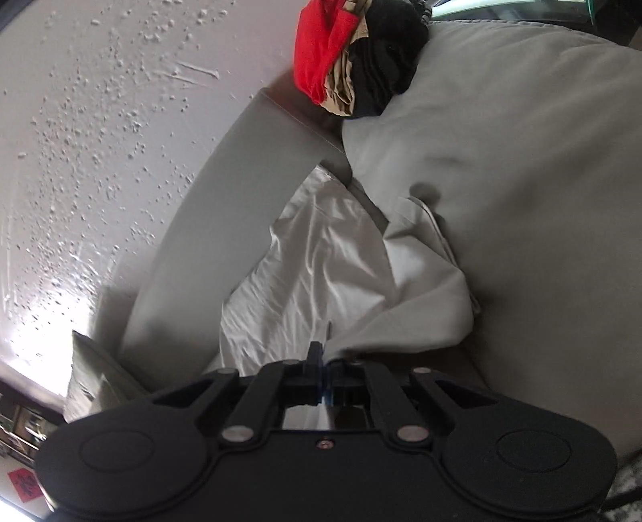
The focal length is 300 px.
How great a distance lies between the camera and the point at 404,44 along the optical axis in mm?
264

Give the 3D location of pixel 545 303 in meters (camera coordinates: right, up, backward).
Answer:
(0.116, -0.012, -0.129)

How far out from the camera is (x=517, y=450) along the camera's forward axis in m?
0.045

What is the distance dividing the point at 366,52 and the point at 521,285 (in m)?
0.329

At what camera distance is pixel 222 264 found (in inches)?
22.44

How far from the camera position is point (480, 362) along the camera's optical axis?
17.2cm

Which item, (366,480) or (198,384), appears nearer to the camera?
(366,480)

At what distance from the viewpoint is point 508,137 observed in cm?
16.4

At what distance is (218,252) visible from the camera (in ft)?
1.845

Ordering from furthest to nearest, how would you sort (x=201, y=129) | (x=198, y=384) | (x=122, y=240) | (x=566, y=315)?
(x=122, y=240) > (x=201, y=129) > (x=566, y=315) > (x=198, y=384)

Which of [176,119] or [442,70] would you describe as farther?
[176,119]

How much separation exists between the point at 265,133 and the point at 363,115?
191mm

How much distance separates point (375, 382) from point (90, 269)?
0.934 metres

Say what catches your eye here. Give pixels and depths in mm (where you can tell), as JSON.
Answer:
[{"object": "seat cushion", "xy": [522, 200], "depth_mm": 150}, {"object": "white garment", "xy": [321, 273]}]

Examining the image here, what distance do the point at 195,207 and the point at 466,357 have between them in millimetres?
545

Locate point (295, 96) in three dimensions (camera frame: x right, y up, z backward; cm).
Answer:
(-6.1, 34.2, -47.7)

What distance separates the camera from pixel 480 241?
0.180 m

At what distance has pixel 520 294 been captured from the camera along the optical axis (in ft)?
0.480
